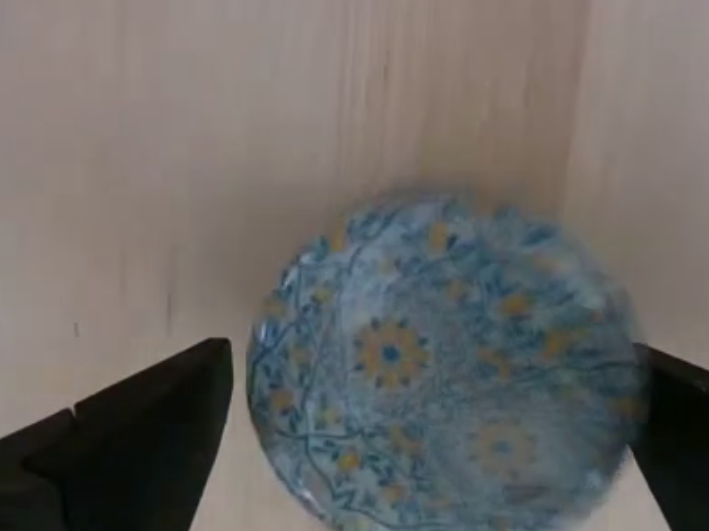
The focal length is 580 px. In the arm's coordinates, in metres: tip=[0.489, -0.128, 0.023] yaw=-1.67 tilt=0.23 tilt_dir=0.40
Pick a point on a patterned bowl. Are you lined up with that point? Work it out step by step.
Patterned bowl: pixel (449, 381)
Spot straight below the gripper: (419, 365)
Error right in the picture: about 0.006 m
Error up in the picture: about 0.004 m
Picture right, in the arm's axes = (cos(yaw), sin(yaw)) = (cos(-1.67), sin(-1.67)) = (-0.099, -0.995)
Picture up, in the arm's axes = (-sin(yaw), cos(yaw)) = (0.995, -0.099)
Move = error right * picture right + error up * picture up = 0.006 * (-0.099, -0.995) + 0.004 * (0.995, -0.099) = (0.003, -0.006) m
Target = tip + move = (0.489, -0.128) + (0.003, -0.006) = (0.492, -0.134) m
Distance to move = sqrt(0.003^2 + (-0.006)^2) = 0.007 m
Lined up (within 0.02 m)? 0.007 < 0.02, so yes
